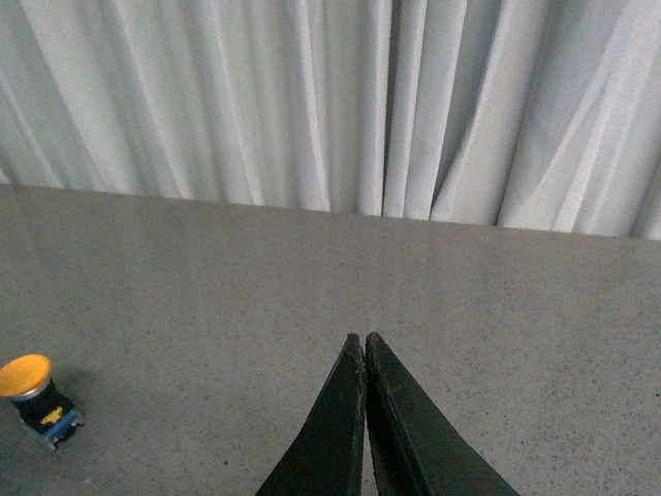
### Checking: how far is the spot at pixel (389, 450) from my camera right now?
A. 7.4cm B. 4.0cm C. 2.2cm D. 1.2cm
A. 7.4cm

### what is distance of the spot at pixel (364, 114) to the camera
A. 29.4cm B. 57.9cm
B. 57.9cm

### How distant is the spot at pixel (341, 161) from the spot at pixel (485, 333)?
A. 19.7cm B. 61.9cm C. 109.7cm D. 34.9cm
D. 34.9cm

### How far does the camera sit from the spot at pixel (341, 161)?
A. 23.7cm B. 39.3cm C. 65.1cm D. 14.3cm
C. 65.1cm

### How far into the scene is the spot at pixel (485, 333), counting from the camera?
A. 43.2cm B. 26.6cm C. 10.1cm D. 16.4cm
A. 43.2cm

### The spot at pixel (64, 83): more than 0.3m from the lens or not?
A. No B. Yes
B. Yes

